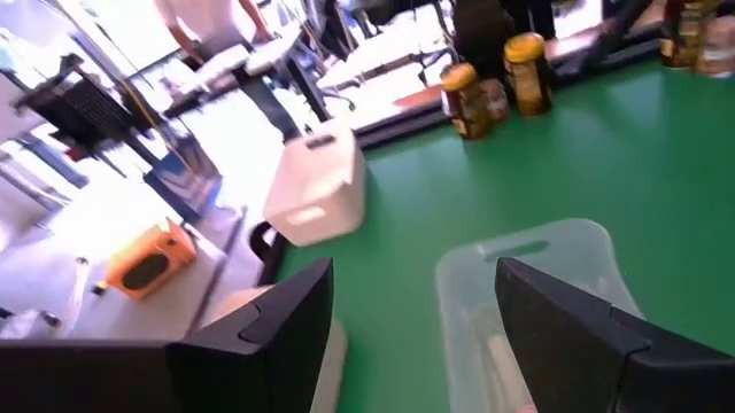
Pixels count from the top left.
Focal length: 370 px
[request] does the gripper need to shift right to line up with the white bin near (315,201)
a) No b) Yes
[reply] a
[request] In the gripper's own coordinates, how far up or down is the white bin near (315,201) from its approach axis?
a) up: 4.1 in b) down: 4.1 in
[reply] b
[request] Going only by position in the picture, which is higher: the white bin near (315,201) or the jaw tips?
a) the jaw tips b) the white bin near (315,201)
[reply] b
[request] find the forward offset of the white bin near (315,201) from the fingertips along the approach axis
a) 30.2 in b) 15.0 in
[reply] b
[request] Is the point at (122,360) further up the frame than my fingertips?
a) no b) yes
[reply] a
